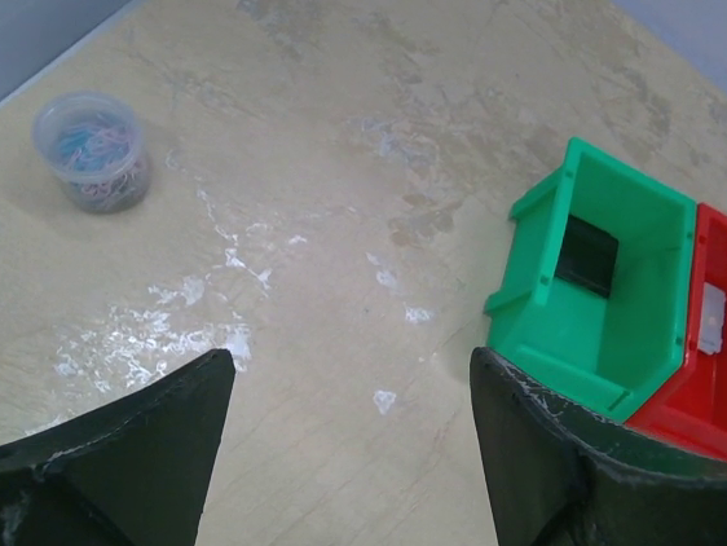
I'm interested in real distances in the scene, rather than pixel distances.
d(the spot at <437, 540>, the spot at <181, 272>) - 25.4 centimetres.
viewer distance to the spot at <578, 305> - 42.4 centimetres.
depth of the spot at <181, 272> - 35.0 centimetres.
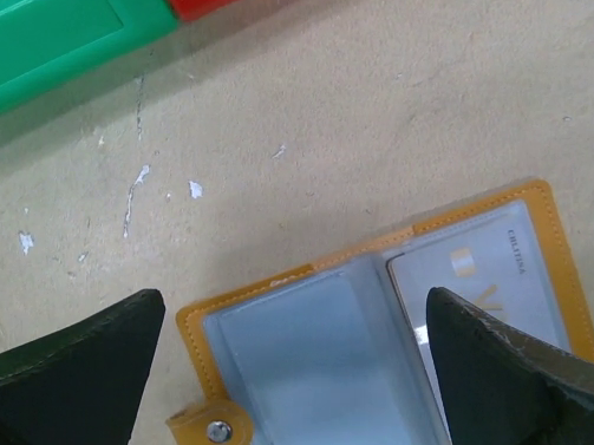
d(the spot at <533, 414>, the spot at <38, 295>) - 18.3 centimetres.
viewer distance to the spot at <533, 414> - 7.6 centimetres.
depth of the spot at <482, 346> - 9.8 centimetres.
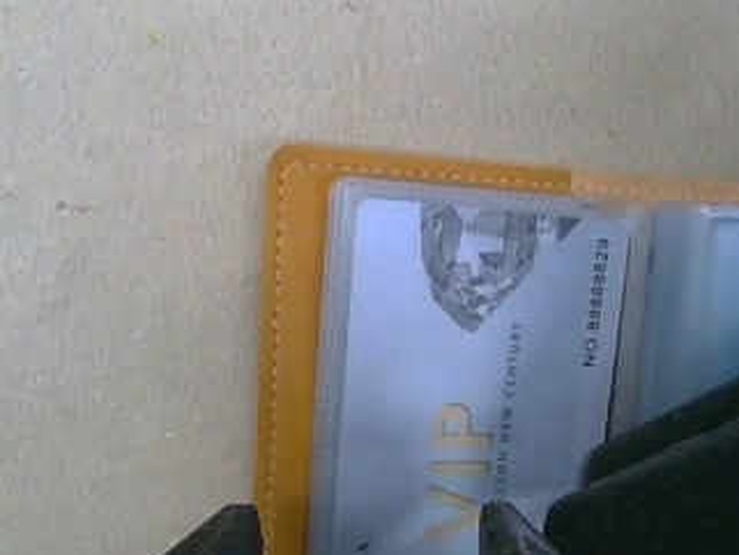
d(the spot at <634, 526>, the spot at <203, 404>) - 8.1 centimetres.
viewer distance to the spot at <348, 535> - 16.5 centimetres.
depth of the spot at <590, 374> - 16.8 centimetres.
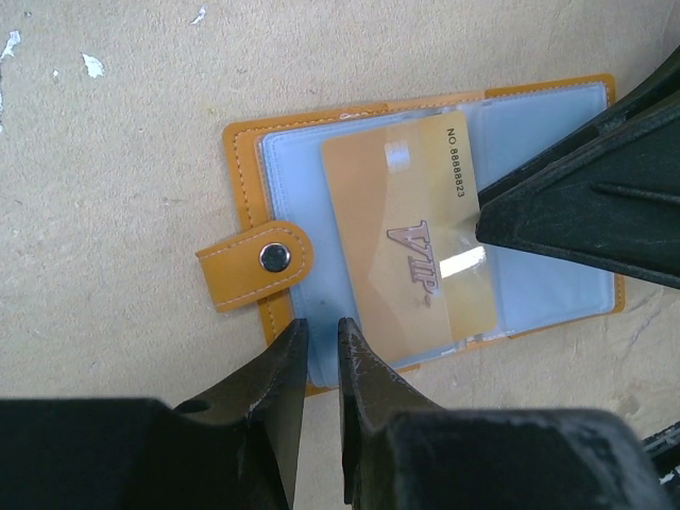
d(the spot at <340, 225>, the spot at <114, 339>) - 8.8 centimetres.
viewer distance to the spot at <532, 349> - 18.6 centimetres.
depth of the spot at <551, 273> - 16.8 centimetres.
